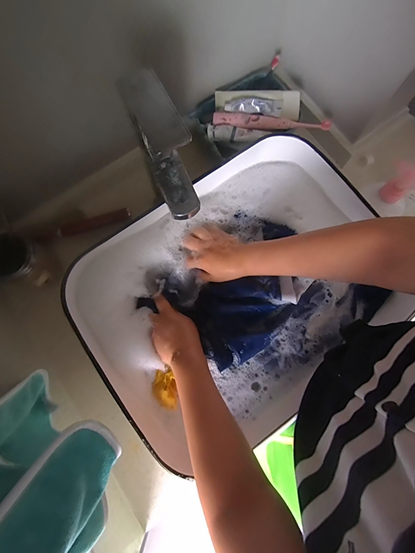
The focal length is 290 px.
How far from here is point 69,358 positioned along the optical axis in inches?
23.60

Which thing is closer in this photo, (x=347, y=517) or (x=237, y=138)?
(x=347, y=517)

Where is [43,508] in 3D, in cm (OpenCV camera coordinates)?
(-12.1, 17.0, 21.1)

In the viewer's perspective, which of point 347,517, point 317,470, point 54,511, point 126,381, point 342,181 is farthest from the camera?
point 342,181

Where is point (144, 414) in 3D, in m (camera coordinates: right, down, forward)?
(-0.099, 0.217, 0.452)

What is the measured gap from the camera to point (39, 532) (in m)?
0.201

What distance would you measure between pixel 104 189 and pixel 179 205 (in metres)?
0.327

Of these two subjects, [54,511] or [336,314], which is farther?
[336,314]

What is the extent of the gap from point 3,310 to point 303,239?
54.7 cm

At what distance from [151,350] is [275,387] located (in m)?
0.213

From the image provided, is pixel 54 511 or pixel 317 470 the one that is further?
pixel 317 470

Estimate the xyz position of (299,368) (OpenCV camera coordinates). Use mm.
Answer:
(155, 155, 483)

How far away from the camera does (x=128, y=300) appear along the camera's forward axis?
0.482 metres

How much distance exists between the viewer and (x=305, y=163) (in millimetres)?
532

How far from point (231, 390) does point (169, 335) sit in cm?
13.7

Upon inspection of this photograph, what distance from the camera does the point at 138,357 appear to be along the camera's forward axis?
451 millimetres

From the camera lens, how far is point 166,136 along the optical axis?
315 millimetres

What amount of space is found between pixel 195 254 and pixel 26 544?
400 millimetres

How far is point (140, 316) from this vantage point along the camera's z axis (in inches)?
19.09

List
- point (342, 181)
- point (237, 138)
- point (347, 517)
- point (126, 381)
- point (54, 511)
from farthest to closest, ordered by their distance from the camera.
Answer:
point (237, 138), point (342, 181), point (126, 381), point (54, 511), point (347, 517)

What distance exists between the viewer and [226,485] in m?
0.290

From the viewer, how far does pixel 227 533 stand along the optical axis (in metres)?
0.258

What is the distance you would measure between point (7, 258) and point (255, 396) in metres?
0.465
